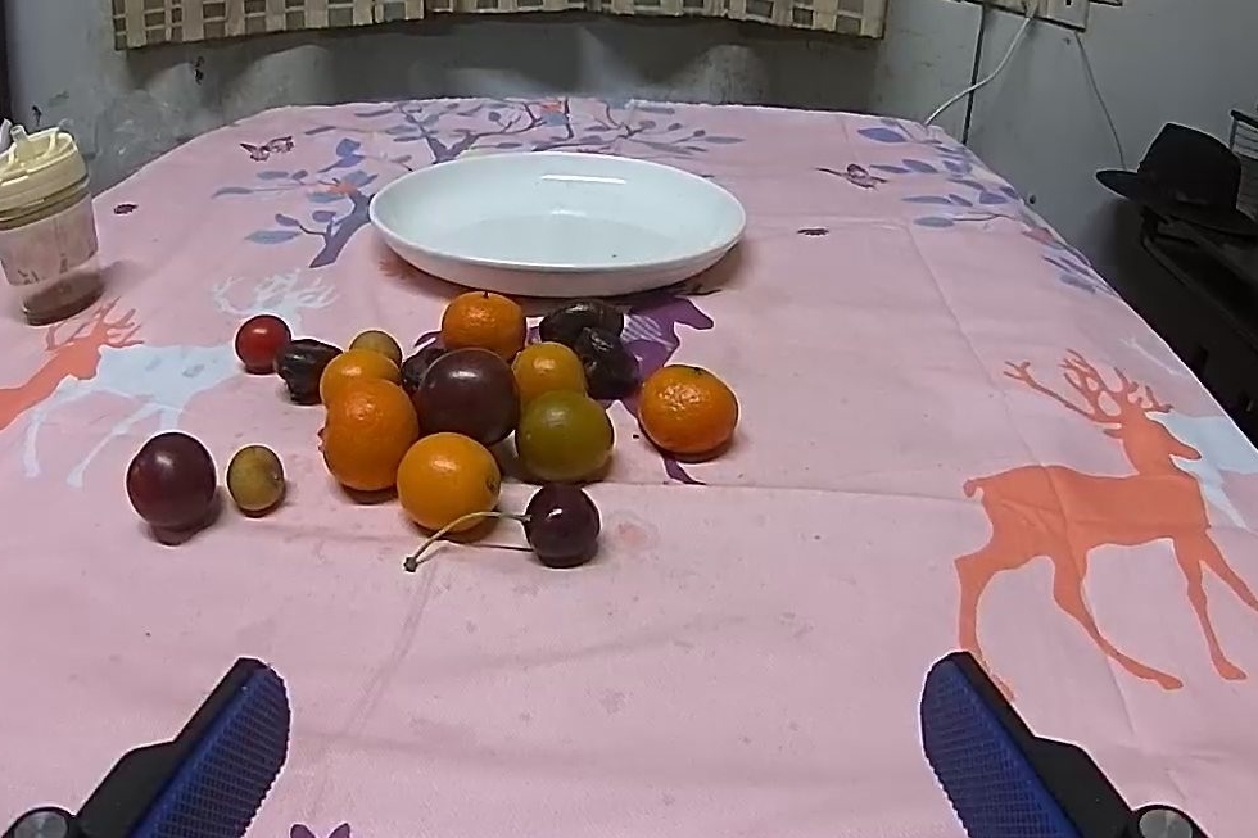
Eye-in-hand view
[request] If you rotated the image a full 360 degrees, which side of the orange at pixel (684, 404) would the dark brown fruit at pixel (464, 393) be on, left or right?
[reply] left
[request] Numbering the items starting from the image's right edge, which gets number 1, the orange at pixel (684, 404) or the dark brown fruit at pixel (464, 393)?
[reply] the orange
